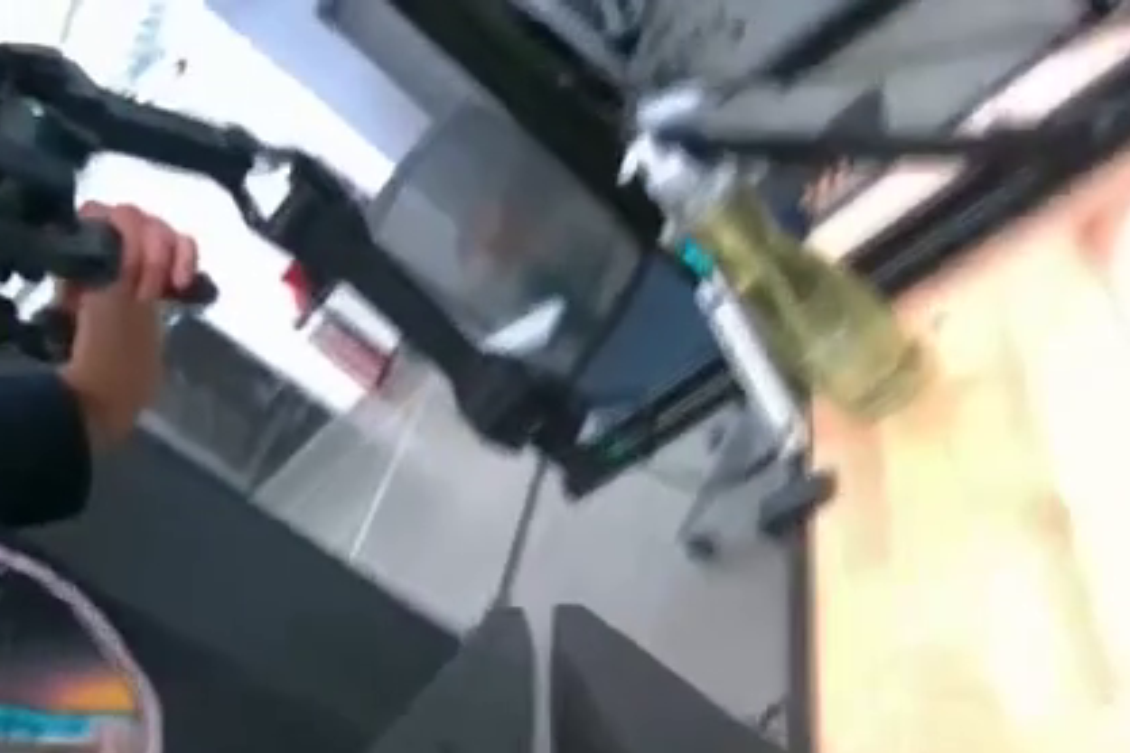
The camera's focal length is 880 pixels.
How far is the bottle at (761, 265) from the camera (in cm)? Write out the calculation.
Real size ≈ 24.9 cm
Edges: (636, 140), (901, 405)
Size in the image = √((901 − 636)² + (405 − 140)²) = 375 px
Distance from the camera = focal length × real size / size in the image = 880 × 24.9 / 375 = 58.4 cm
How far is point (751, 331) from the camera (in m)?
0.673
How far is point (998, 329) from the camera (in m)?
0.556
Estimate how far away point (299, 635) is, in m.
2.341
